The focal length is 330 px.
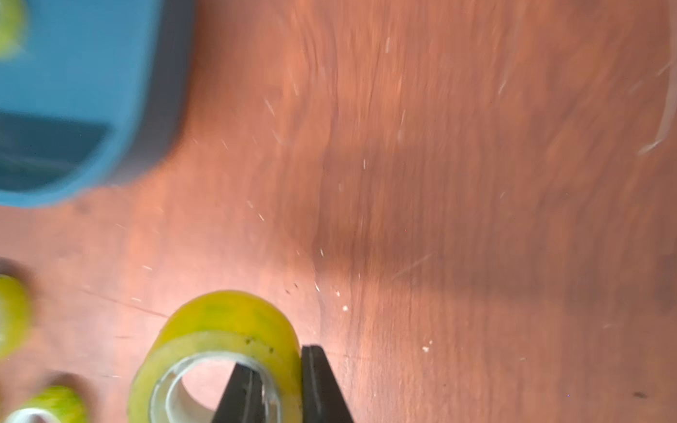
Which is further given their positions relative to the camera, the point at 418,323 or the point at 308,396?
the point at 418,323

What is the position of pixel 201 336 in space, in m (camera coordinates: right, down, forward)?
(-0.034, 0.028, 0.077)

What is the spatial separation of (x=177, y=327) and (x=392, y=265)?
12.3cm

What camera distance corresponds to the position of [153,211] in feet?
0.573

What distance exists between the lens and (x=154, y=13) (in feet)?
0.359

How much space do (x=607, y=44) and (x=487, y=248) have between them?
11.7 centimetres

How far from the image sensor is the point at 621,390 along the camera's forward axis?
19.1 cm

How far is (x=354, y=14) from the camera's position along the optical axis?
0.178 meters

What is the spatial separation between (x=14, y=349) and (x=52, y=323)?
29mm

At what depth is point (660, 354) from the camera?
0.192 m

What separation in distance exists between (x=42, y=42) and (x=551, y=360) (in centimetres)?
32.7

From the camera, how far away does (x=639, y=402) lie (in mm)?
192

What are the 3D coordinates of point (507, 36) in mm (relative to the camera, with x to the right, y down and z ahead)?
(89, -89, 184)

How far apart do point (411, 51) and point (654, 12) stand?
124mm

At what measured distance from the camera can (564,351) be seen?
0.189 meters

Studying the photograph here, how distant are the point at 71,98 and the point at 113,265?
3.76 inches

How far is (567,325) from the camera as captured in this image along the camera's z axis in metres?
0.189

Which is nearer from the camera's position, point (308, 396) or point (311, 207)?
point (308, 396)

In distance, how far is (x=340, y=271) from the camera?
182 mm

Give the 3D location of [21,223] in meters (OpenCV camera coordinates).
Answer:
(-0.192, 0.007, 0.170)

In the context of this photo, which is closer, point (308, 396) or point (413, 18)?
point (308, 396)
